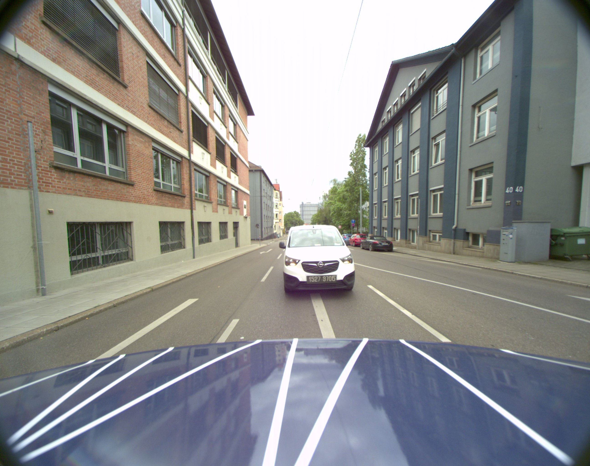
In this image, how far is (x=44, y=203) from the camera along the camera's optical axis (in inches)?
210

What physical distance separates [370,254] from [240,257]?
9.86m

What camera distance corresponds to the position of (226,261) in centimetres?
1283

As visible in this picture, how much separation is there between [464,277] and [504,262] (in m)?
3.87

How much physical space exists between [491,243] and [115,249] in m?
17.5

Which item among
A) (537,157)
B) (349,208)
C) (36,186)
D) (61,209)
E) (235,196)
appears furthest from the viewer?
(349,208)

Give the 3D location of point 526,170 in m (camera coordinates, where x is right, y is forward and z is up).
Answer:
(10.93, 9.83, 3.04)

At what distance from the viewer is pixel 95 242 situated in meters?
6.91

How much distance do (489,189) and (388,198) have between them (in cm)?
1051

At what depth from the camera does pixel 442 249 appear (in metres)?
14.7

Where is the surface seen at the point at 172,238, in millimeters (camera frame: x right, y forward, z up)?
(-6678, 11179, -159)

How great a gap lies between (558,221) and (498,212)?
233 centimetres

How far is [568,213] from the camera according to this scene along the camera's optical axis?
32.7ft

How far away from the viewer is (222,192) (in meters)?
18.9

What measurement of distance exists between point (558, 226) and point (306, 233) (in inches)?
510

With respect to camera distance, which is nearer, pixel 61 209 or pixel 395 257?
pixel 61 209

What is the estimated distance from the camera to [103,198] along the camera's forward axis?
23.0 feet

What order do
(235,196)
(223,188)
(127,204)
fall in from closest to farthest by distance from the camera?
(127,204) → (223,188) → (235,196)

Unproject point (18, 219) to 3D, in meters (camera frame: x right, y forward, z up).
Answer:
(-6.45, 4.81, 0.37)

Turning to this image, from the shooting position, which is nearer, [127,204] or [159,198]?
[127,204]

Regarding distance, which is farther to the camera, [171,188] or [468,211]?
[468,211]

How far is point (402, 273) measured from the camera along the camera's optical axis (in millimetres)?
8474

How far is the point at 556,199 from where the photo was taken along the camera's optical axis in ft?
32.5
